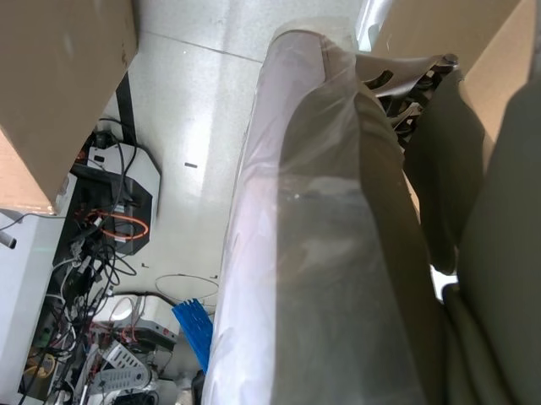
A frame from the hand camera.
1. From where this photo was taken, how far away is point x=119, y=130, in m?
0.926 metres.
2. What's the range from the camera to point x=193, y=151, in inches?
38.6 inches.
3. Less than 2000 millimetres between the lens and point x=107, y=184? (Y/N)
Y.
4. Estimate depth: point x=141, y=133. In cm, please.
93.3 centimetres.
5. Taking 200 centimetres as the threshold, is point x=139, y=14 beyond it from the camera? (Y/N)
N.
